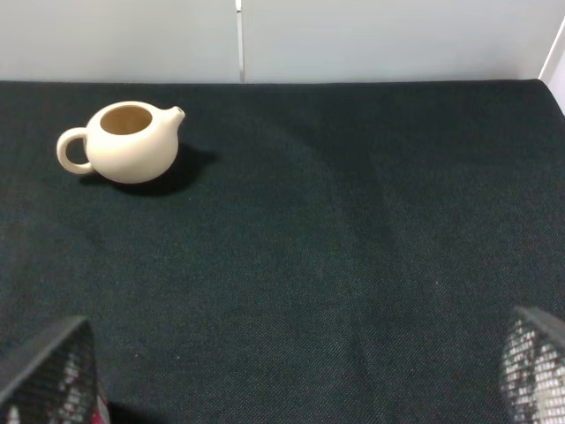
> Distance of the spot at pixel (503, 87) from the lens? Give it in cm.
67.3 centimetres
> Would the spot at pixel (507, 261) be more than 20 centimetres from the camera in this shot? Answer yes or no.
Yes
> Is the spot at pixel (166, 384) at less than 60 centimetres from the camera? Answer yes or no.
Yes
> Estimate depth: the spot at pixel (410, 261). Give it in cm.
47.8 centimetres
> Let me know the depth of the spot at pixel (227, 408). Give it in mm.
381 millimetres
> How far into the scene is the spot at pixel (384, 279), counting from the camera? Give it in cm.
46.2 centimetres
